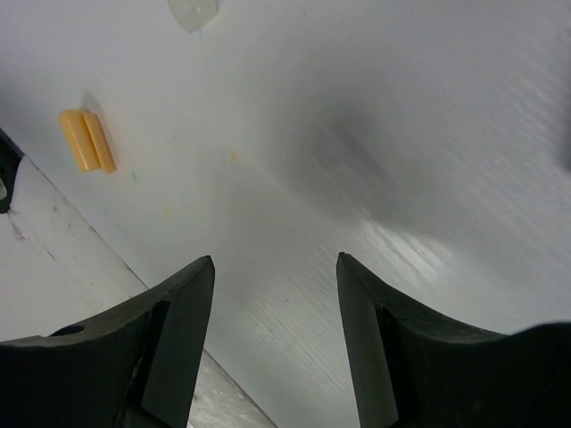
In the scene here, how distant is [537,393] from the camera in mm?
35

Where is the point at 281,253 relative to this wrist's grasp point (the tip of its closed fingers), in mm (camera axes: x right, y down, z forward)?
(2, 2, 53)

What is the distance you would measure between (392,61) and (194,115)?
0.109 metres

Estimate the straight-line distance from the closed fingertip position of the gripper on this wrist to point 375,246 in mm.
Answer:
54

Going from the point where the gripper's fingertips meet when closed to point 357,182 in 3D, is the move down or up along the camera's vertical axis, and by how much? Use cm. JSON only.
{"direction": "up", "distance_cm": 3.5}

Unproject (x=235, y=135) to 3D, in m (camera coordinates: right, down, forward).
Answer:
(-0.028, -0.043, 0.190)

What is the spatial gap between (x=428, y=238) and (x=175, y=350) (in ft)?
0.385

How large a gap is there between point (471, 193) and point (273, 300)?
0.127m

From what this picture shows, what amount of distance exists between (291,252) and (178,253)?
8.9cm

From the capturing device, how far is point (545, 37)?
118 mm

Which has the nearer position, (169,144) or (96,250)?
(169,144)

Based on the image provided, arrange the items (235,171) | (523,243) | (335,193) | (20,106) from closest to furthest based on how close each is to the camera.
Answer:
1. (523,243)
2. (335,193)
3. (235,171)
4. (20,106)

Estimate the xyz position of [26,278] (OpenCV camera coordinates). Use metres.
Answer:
(-0.279, 0.066, 0.372)

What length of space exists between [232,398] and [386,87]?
0.803 ft

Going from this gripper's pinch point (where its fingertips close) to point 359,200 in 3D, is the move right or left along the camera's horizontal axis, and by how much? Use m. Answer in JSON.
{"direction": "right", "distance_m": 0.040}

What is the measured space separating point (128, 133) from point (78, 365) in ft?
0.660

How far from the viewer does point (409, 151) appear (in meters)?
0.151

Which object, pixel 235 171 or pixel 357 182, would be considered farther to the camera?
pixel 235 171

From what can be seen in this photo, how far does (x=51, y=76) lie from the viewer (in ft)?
0.793

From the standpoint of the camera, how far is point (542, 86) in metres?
0.123

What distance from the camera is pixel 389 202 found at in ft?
0.534

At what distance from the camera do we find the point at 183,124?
203 mm

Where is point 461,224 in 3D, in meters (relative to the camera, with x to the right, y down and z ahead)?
(0.075, 0.003, 0.151)

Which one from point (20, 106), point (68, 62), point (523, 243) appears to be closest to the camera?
point (523, 243)

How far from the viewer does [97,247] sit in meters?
0.286

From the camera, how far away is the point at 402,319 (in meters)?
0.080

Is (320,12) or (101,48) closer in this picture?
(320,12)
